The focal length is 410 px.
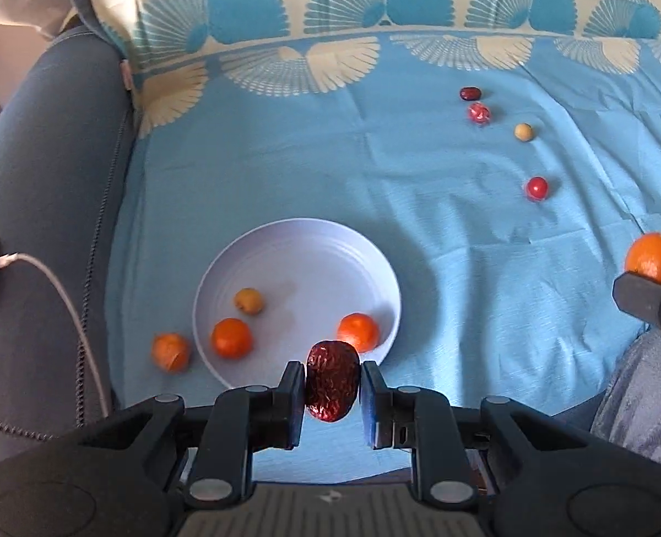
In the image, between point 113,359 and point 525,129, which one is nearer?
point 113,359

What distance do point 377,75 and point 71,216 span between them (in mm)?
481

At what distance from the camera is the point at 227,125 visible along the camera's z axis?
0.56 meters

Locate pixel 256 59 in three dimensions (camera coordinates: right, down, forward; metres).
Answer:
(-0.125, -0.355, 0.624)

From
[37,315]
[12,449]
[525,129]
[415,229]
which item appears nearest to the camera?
[12,449]

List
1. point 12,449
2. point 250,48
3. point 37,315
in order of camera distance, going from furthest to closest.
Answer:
point 250,48 → point 37,315 → point 12,449

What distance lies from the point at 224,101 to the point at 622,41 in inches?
32.64

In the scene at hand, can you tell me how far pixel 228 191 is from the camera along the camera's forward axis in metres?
0.49

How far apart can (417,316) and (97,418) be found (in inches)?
12.51

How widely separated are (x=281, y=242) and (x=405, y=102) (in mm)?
295

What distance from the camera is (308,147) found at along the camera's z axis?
524 millimetres

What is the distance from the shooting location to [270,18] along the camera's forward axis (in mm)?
586

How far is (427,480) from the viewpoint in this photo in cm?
6.3

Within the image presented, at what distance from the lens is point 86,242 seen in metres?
0.40

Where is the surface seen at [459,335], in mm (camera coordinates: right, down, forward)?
(119, 62, 361)

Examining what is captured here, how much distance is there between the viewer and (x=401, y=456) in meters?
0.33

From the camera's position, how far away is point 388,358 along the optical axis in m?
0.37

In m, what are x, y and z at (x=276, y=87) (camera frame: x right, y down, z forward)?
(-0.084, -0.282, 0.594)

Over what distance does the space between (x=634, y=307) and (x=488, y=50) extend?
24.76 inches

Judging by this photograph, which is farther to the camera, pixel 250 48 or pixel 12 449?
pixel 250 48

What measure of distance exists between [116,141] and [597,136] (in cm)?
70.8

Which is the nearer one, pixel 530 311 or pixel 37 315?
pixel 37 315

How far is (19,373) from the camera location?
25.5cm
